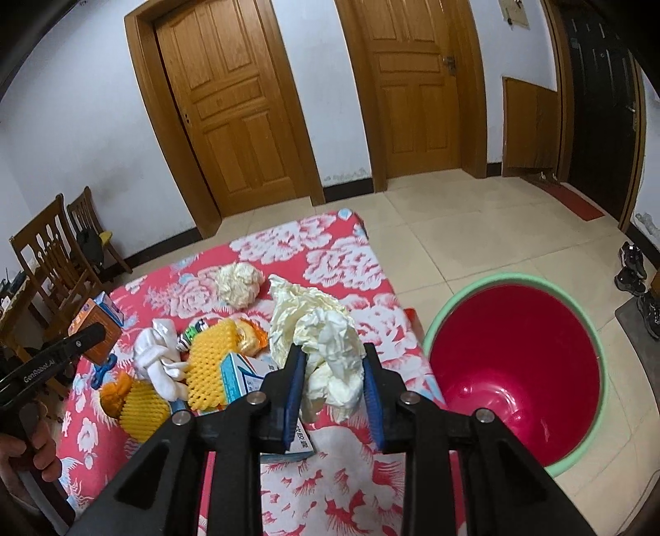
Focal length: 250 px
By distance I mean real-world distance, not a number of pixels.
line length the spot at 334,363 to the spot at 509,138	227 cm
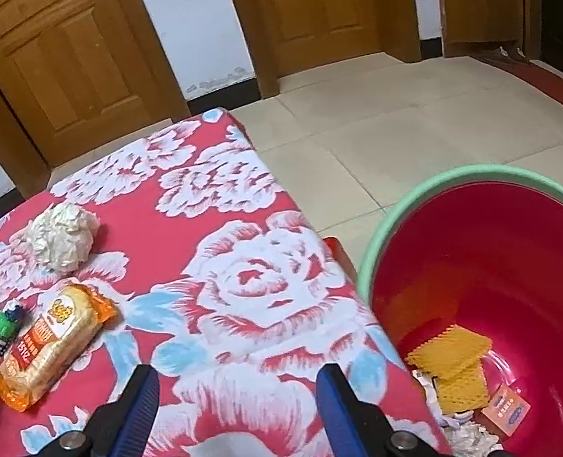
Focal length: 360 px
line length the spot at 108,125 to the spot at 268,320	189 cm
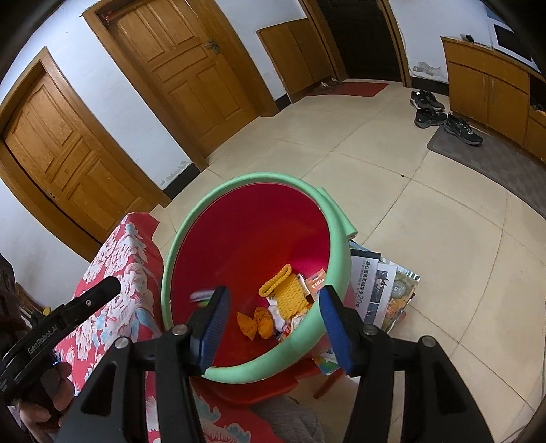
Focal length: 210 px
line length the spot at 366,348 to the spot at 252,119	229 cm
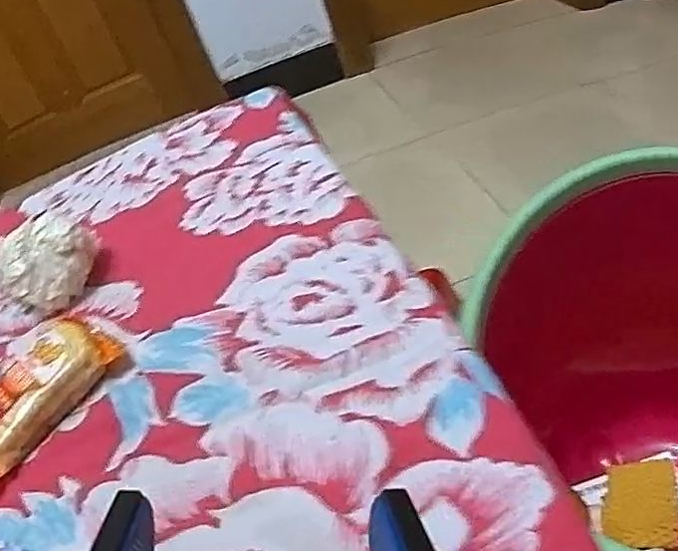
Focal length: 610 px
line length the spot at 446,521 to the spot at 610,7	216 cm
